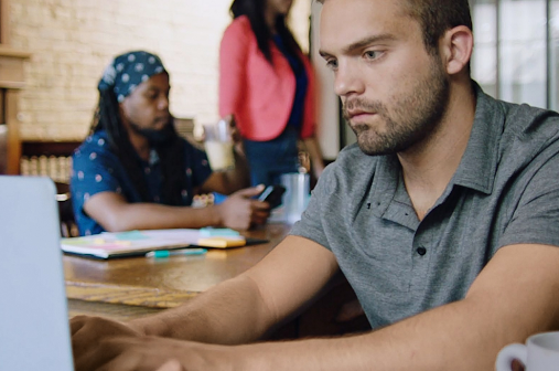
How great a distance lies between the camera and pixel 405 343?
695 millimetres

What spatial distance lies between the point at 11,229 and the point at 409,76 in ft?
2.43

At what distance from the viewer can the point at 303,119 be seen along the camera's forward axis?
9.89 ft

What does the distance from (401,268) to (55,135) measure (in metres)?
4.43

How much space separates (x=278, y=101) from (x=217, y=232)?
1292mm

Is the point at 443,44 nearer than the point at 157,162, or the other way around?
the point at 443,44

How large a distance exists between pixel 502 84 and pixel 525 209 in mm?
3102

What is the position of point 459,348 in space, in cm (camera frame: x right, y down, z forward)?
(18, 17, 69)

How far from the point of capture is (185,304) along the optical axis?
0.97 meters

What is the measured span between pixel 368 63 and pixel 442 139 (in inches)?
7.3

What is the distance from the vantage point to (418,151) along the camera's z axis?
1123mm

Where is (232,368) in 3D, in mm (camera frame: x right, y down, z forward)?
(-46, 177, 653)

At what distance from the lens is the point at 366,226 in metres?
1.13

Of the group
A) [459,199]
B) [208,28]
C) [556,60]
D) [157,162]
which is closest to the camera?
[459,199]

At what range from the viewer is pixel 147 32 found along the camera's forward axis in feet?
19.0

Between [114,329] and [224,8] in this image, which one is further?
[224,8]

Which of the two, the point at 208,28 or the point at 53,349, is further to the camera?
the point at 208,28

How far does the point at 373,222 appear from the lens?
1.12 meters

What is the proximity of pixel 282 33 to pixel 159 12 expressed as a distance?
328 centimetres

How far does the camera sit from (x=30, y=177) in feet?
1.55

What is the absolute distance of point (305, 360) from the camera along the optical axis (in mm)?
678

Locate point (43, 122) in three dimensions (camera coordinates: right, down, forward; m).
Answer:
(-1.72, -0.46, 4.96)

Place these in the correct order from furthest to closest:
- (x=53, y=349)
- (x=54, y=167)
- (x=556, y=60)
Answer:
(x=54, y=167) > (x=556, y=60) > (x=53, y=349)
